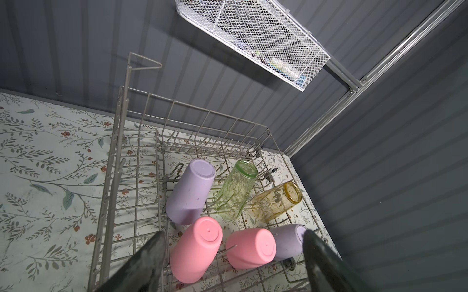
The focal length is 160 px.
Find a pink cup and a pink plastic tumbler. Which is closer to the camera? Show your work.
Pink cup: pixel (254, 252), depth ≈ 33.5 cm
Pink plastic tumbler: pixel (195, 250), depth ≈ 28.1 cm
Comparison: 28.1 < 33.5
Answer: pink plastic tumbler
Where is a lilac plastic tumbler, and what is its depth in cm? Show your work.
Location: (187, 198)
Edges: (177, 224), (202, 159)
Span in pixels = √((202 − 177)² + (224 − 159)²) = 70 px
Real span ≈ 14.8 cm
Depth = focal length × real span / span in pixels = 160 × 14.8 / 70 = 33.8 cm
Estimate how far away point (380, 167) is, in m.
0.639
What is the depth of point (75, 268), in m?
0.282
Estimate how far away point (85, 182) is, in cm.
36.6
